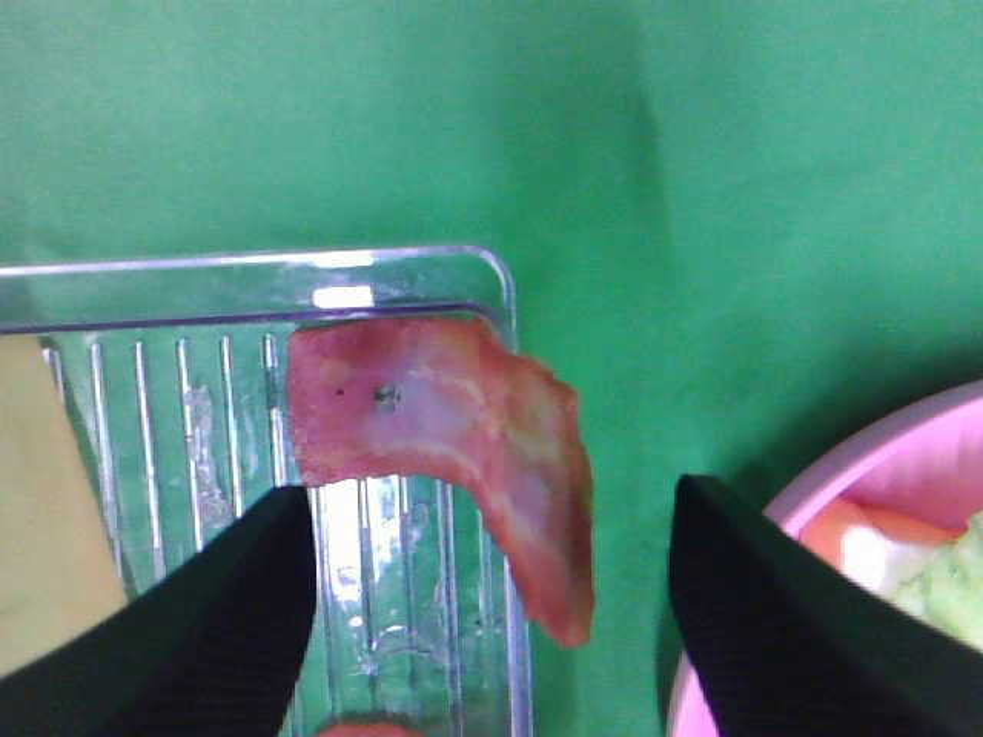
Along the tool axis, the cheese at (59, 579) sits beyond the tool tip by 5.8 centimetres.
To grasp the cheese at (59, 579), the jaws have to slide left.
